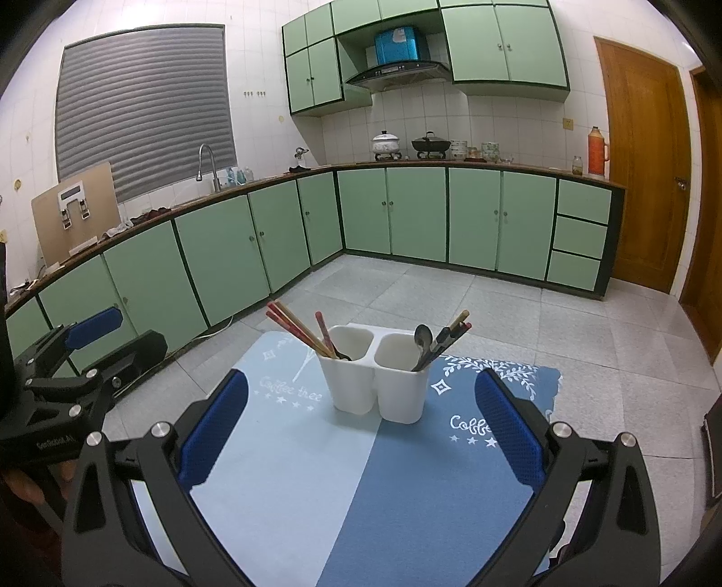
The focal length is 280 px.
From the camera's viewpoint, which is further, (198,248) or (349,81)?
(349,81)

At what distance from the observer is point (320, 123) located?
8.271 ft

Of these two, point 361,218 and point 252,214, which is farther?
point 361,218

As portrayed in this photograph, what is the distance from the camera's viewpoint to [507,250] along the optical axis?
1661 millimetres

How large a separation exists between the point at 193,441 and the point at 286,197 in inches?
75.85

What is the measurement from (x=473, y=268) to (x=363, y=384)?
5.706ft

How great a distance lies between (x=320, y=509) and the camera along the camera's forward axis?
0.27 m

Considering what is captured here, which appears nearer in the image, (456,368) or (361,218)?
(456,368)

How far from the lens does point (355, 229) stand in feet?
7.58

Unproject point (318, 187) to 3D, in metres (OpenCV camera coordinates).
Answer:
(-0.341, -0.844, 2.035)

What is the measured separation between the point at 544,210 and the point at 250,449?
1.83m

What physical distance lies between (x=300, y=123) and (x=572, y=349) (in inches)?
113.24

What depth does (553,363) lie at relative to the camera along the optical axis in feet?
3.43

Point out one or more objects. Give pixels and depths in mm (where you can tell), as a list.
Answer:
- metal spoon (423, 339)
- blue mat (361, 488): 295 mm
- white two-cup utensil holder (377, 384): 357 mm

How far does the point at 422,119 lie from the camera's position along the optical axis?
2000 millimetres

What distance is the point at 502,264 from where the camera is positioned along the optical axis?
173.1 centimetres

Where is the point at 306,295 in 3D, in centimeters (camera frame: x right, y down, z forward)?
(-38.1, 0.2, 186.5)

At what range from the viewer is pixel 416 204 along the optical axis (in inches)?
74.46
